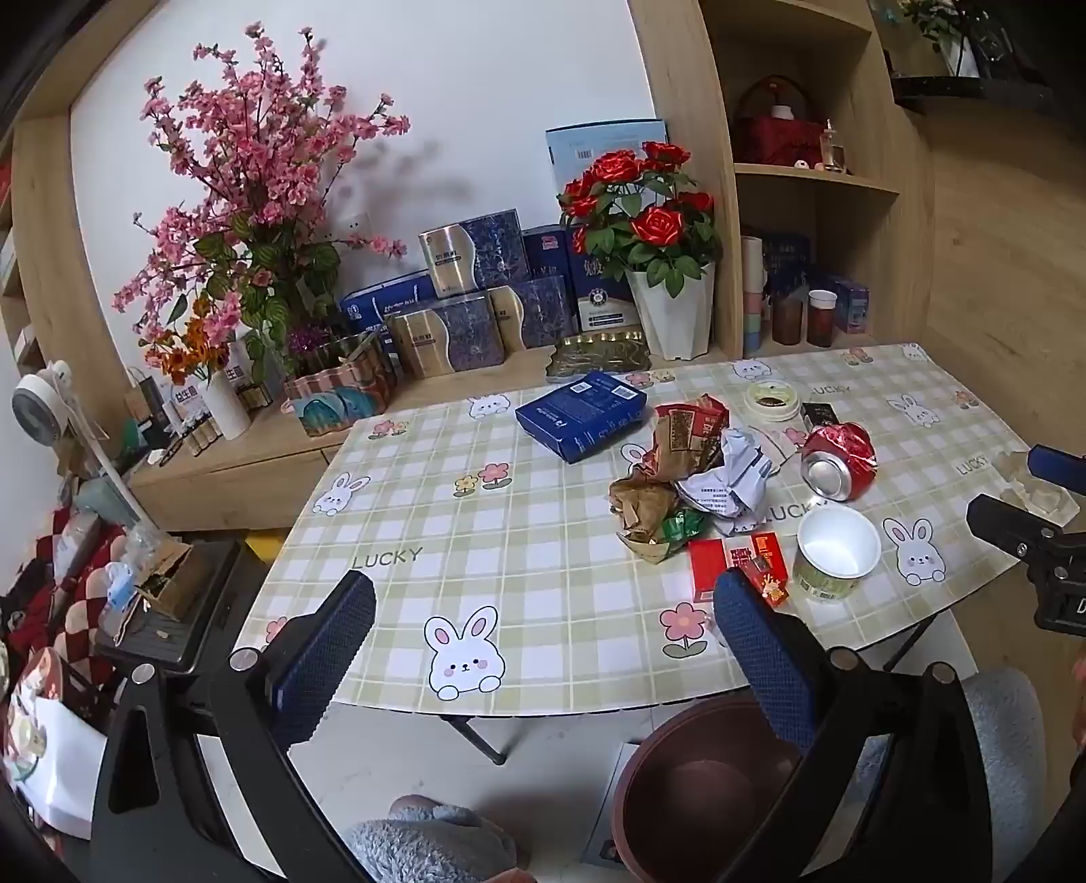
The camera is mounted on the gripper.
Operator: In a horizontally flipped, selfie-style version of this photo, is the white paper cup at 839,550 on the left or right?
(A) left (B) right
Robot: A
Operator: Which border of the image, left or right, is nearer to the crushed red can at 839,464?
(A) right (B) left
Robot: A
